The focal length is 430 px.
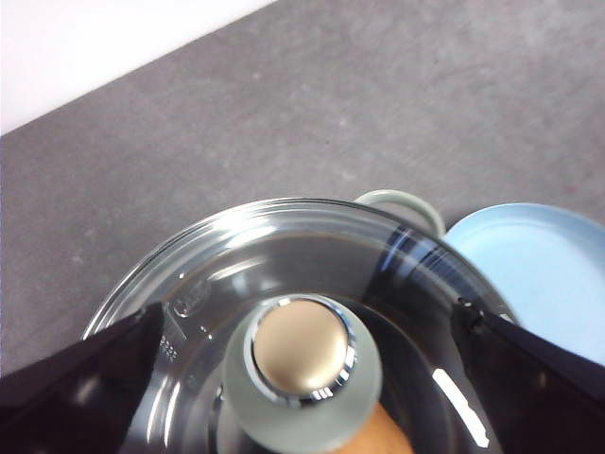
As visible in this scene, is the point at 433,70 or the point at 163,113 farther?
the point at 433,70

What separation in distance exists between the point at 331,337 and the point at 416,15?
652 millimetres

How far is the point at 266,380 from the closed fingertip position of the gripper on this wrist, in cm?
5.3

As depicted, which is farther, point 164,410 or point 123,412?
point 164,410

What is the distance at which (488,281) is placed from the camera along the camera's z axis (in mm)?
255

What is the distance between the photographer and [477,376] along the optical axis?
0.383ft

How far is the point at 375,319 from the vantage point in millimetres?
319

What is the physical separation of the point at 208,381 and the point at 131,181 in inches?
10.60

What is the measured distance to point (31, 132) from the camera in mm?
536

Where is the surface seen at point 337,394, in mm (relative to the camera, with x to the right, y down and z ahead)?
(11, 66, 170)

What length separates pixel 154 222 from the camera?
44.9 centimetres

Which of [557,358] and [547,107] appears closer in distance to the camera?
[557,358]

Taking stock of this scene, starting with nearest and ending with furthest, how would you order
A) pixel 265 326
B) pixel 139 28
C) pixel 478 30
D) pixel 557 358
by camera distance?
pixel 557 358 < pixel 265 326 < pixel 139 28 < pixel 478 30

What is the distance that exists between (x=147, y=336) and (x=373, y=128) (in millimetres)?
458

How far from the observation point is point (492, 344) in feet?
0.356

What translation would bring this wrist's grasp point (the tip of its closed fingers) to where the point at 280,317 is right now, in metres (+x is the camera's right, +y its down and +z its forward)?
(-0.013, 0.012, 0.052)

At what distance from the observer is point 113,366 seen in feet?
0.332

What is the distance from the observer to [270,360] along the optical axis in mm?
174

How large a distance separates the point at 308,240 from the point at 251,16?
20.99 inches

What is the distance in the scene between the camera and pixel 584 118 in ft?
1.761

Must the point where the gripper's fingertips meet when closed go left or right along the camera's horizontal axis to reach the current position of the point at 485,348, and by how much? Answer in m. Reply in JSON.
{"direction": "right", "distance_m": 0.046}

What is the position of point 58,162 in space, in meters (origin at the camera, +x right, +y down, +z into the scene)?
(-0.294, -0.076, 0.504)

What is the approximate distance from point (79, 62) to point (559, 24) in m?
0.699

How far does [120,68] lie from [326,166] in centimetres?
34.1

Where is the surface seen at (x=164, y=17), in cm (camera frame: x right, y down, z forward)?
(-20.4, -29.5, 60.6)

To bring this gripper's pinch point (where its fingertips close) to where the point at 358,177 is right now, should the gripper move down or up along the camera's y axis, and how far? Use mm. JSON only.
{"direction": "up", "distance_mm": 84}

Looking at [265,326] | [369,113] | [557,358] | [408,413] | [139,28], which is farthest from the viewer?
[139,28]
